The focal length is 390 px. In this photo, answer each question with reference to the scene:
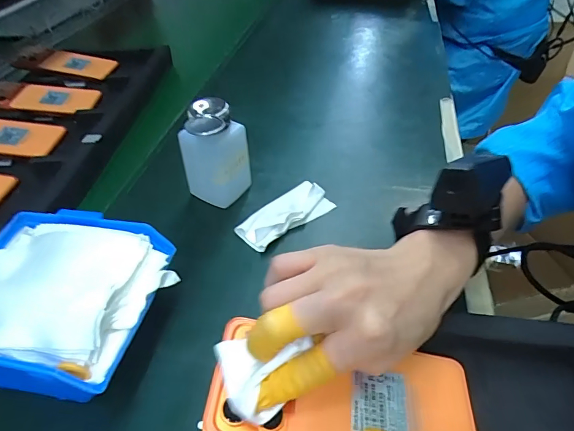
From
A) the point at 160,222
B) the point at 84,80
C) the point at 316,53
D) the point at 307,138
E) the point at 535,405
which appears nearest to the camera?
the point at 535,405

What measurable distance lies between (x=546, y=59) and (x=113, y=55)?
1.053 metres

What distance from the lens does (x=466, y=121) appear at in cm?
107.3

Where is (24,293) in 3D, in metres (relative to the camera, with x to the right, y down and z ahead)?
(-0.180, 0.053, 0.265)

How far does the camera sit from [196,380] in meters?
0.282

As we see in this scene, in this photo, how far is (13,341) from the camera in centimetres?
24.3

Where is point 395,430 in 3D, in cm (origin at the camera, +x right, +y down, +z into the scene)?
(6.5, 12.8, 23.0)

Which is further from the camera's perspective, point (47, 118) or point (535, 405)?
point (47, 118)

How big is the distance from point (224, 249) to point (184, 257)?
38 mm

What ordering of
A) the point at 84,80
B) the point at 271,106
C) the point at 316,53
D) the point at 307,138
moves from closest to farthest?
the point at 307,138 → the point at 271,106 → the point at 84,80 → the point at 316,53

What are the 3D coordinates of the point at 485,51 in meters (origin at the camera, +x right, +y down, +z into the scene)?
(0.502, -0.413, 0.977)

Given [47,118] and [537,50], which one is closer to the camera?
[47,118]

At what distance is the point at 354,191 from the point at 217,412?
0.910 ft

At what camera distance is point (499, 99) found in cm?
104.8

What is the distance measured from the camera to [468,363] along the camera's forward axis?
280 mm

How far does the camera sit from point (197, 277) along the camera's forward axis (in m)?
0.350

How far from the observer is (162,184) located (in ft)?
1.462

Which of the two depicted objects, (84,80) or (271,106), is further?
(84,80)

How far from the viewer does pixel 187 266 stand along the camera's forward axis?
1.186 ft

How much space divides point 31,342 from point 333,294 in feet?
0.636

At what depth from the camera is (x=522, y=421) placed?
0.251 metres

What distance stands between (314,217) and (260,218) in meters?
0.055

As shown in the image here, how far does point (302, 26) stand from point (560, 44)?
73.3cm
